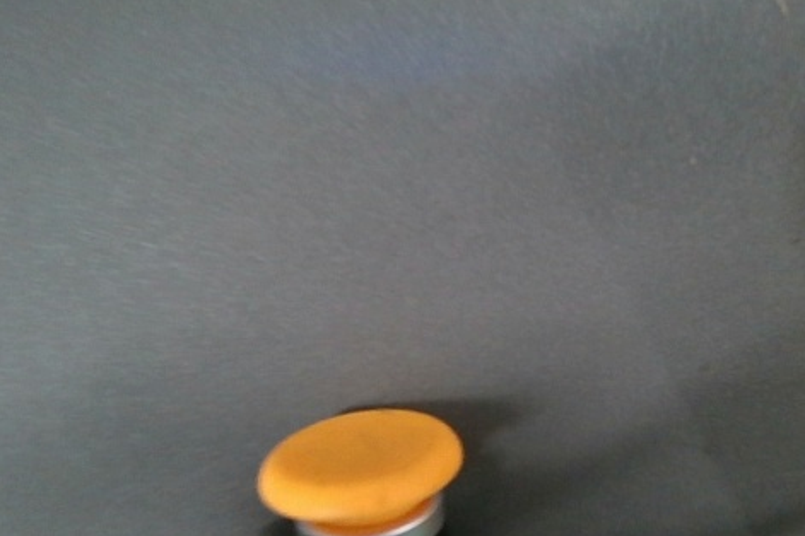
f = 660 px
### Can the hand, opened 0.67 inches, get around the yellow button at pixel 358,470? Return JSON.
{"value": false}

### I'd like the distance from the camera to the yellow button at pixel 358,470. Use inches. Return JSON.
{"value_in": 4.8}

